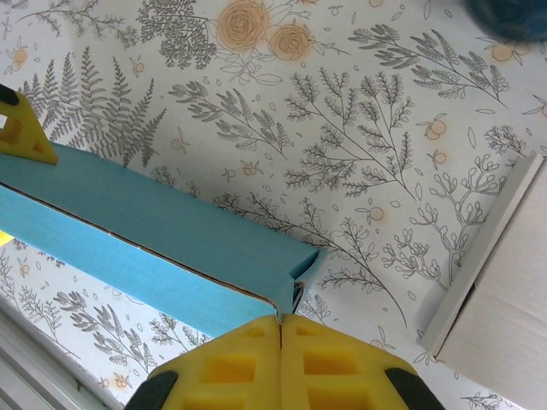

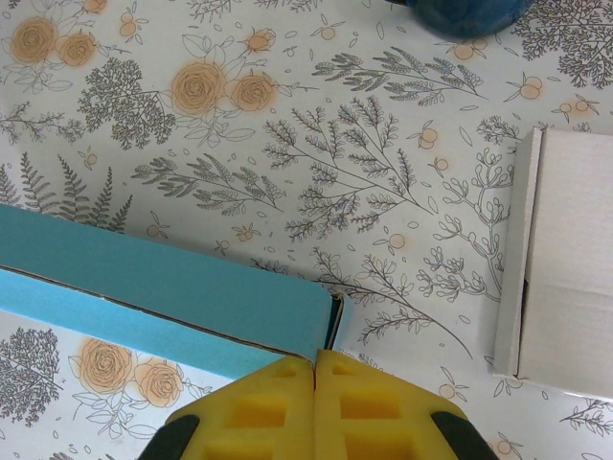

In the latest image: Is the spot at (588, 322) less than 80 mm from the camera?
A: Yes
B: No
B
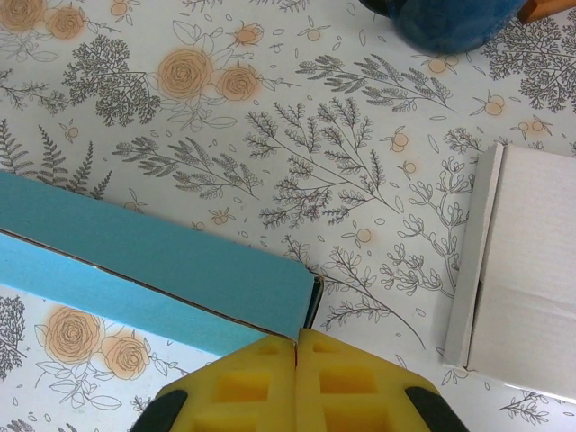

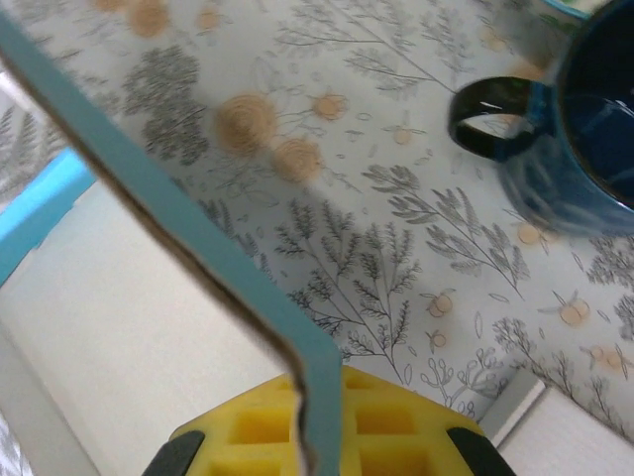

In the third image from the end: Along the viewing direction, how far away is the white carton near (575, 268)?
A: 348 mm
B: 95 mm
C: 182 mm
C
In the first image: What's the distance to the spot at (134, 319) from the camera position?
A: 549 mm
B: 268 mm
B
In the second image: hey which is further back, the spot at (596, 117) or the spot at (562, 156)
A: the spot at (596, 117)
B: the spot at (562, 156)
A
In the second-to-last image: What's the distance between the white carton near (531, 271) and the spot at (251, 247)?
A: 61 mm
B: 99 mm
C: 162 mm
C
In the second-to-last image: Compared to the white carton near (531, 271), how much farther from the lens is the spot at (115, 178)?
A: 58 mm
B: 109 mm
A
